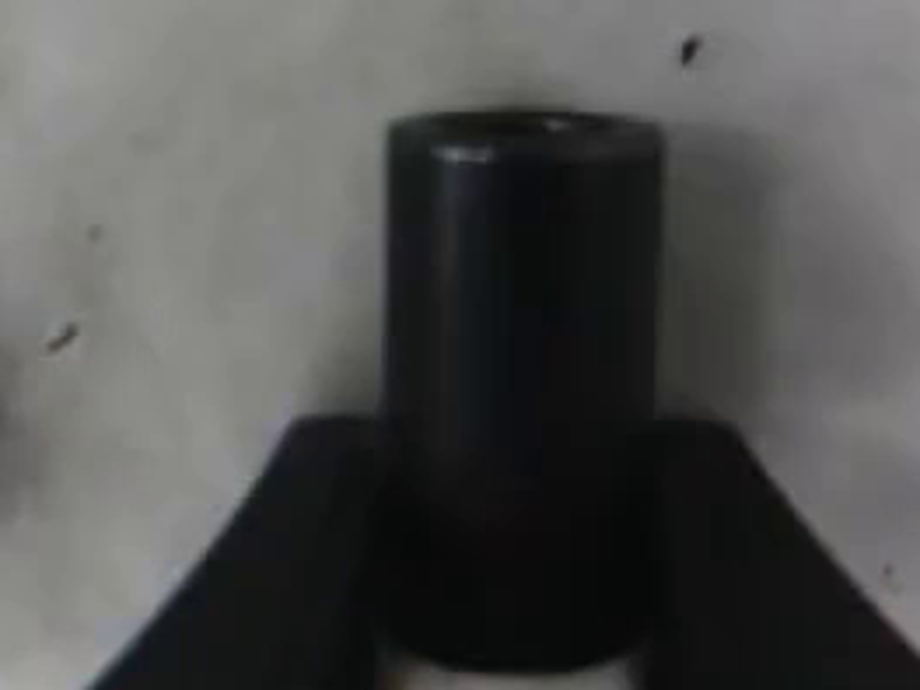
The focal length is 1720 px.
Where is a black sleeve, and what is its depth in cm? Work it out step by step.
Pixel: (526, 359)
Endpoints: (382, 388), (655, 392)
Size in pixels = sqrt((655 - 382)^2 + (392 - 388)^2) = 273 px
Physical size ≈ 1.7 cm
Distance from the camera = focal length * physical size / size in pixels = 1720 * 1.7 / 273 = 10.7 cm
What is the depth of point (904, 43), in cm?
11.7
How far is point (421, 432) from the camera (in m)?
0.106
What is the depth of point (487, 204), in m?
0.103
